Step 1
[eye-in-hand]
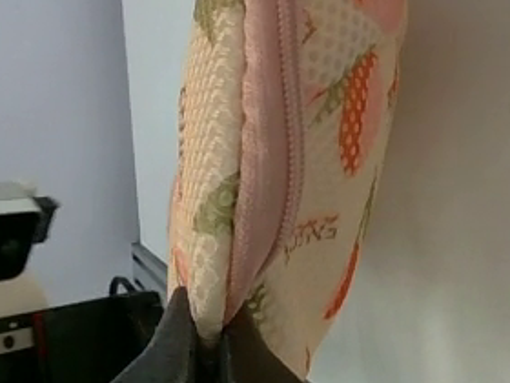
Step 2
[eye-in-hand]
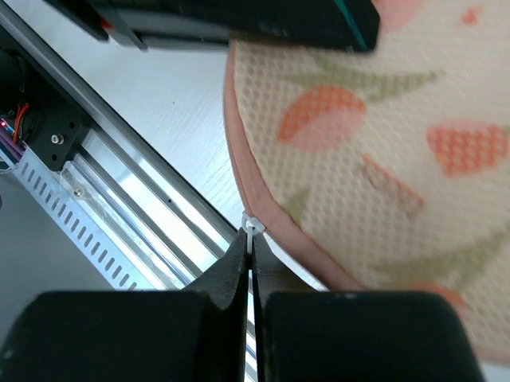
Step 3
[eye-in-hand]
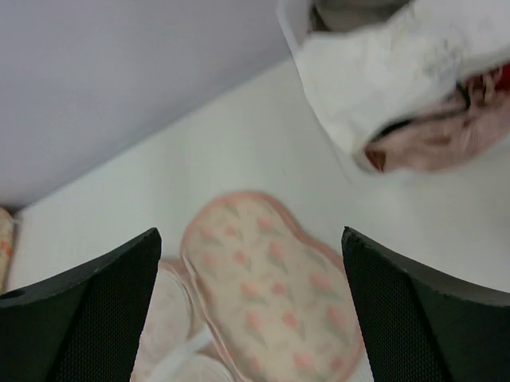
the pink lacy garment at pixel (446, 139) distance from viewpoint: 11.0 in.
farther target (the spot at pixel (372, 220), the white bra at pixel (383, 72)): The spot at pixel (372, 220).
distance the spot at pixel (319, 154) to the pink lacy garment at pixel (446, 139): 7.8 in.
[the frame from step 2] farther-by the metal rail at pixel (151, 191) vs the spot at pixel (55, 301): 9.5 in.
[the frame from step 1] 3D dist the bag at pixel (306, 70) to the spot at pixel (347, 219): 1.5 in.
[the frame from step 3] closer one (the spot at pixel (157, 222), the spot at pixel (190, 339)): The spot at pixel (190, 339).
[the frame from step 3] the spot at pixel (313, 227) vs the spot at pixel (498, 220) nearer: The spot at pixel (498, 220).
